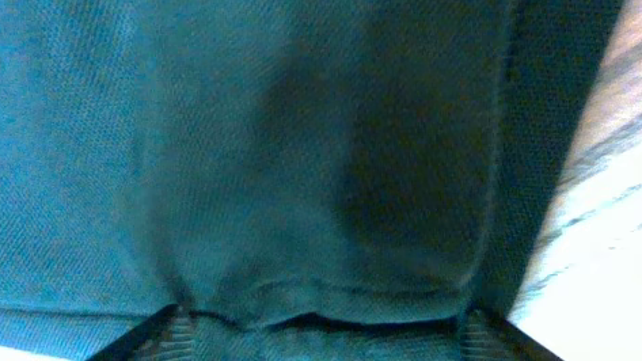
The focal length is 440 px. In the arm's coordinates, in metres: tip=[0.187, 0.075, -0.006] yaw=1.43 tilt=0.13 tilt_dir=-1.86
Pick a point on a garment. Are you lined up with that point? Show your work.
Garment: pixel (238, 118)
Where the gripper would land: (325, 325)
Error right in the image ≈ -0.017 m
Error up in the image ≈ 0.046 m
Image right, in the arm's axes = (cos(yaw), sin(yaw)) = (cos(1.43), sin(1.43)) = (0.140, 0.990)
Image up, in the arm's axes = (-sin(yaw), cos(yaw)) = (-0.990, 0.140)
Move = error right · image right + error up · image up = -0.017 · (0.140, 0.990) + 0.046 · (-0.990, 0.140) = (-0.048, -0.010) m
Goal = tip + move = (0.187, 0.075) + (-0.048, -0.010) = (0.139, 0.065) m
Length of the move = √((-0.048)² + (-0.010)²) = 0.049 m
Lined up (within 0.02 m)? 0.049 ≥ 0.02, so no
